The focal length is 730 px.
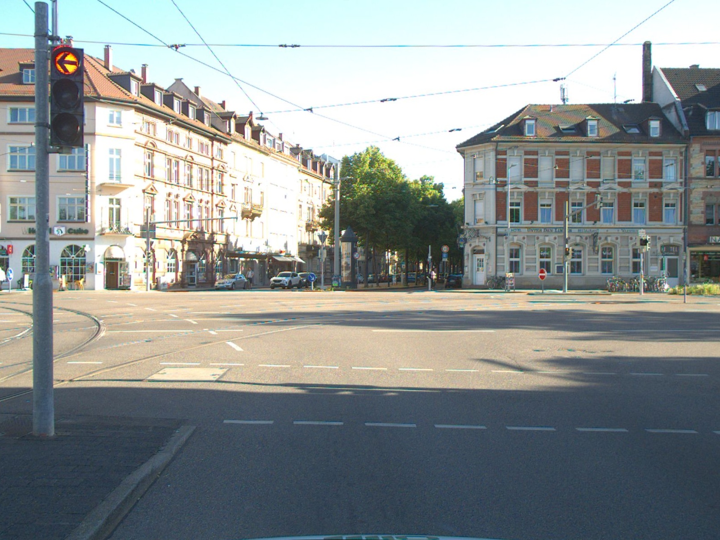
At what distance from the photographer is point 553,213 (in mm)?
58343

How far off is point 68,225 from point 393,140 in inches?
1599

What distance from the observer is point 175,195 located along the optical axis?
6569cm

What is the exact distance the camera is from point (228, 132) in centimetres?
7594

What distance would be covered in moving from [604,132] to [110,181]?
131 ft

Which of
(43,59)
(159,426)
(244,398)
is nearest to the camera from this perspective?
(43,59)

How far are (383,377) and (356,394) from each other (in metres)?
1.35

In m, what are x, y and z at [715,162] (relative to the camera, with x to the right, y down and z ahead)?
(28.57, -8.26, 59.10)

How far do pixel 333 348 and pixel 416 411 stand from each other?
5311mm

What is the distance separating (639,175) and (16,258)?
4990cm

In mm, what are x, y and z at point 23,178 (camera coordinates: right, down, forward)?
(-26421, -6864, 56439)

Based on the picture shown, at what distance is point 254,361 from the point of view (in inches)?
435

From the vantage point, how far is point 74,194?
5659 cm

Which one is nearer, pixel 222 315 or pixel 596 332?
pixel 596 332

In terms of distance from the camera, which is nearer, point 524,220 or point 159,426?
point 159,426

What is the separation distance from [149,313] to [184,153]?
47.6m

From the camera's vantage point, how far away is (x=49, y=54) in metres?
6.07

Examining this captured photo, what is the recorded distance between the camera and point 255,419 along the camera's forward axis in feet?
23.5

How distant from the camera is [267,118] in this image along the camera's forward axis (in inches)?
1322

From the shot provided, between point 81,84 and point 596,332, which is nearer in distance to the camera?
point 81,84

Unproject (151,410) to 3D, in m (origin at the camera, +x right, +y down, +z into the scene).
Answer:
(-2.10, 1.35, 7.29)

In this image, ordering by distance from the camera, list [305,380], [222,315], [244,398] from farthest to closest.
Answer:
1. [222,315]
2. [305,380]
3. [244,398]

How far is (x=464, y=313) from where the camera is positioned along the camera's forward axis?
22.6m
